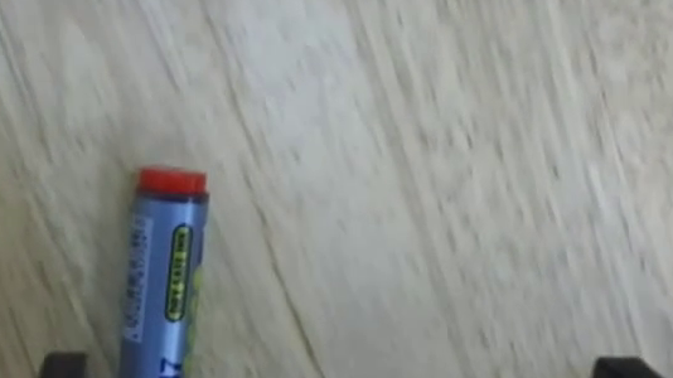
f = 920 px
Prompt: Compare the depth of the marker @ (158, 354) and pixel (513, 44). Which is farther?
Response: pixel (513, 44)

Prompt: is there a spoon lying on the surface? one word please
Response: no

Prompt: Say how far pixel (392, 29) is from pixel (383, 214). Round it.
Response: 2 inches

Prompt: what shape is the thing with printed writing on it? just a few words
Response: a long, thin cylinder

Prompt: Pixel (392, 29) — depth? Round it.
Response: 10 inches

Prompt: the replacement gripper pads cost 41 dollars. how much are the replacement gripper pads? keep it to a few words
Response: 41 dollars

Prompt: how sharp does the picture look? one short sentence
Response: it's a bit soft and blurry.

